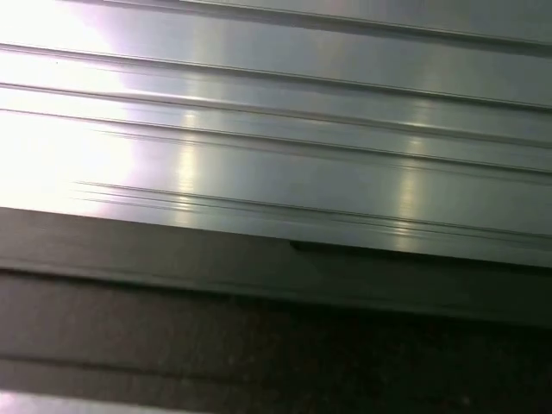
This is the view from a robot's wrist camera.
* **the ribbed table at 277,147 to the spot at 204,113 dist (cm):** 4.9
* **the spot at 193,173 depth (cm):** 22.8
* **the spot at 237,49 / the spot at 316,80 distance (cm):** 5.2
* **the spot at 204,113 depth (from camera) (cm):** 20.9
* **true distance the spot at 403,122 to the spot at 20,58 (cm):** 24.0
* **the spot at 193,173 to the spot at 49,21 straight line (cm):** 12.6
* **depth of the ribbed table at 277,147 (cm):** 21.7
